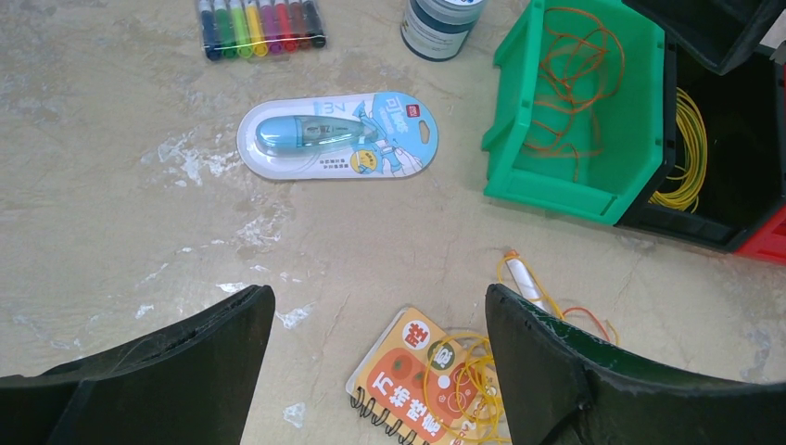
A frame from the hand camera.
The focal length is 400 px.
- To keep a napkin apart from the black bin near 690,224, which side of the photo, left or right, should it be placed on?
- Left
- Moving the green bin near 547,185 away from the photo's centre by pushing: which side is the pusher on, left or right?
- Left
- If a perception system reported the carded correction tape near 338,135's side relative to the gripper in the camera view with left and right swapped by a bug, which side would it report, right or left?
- Right
